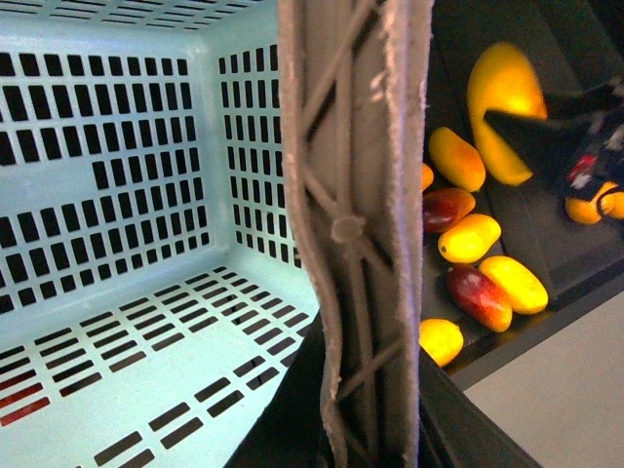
Which is closer: pixel (x=50, y=183), pixel (x=427, y=216)? Answer in JSON. Answer: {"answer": "pixel (x=50, y=183)"}
Estimate how far from the lens pixel (x=245, y=375) is. (in centimetres) A rough figure will do. Answer in JSON. Answer: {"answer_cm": 26}
How much distance separates the camera from pixel (x=287, y=269) (centimetres)? A rough figure will do. Answer in JSON. Answer: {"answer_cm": 33}
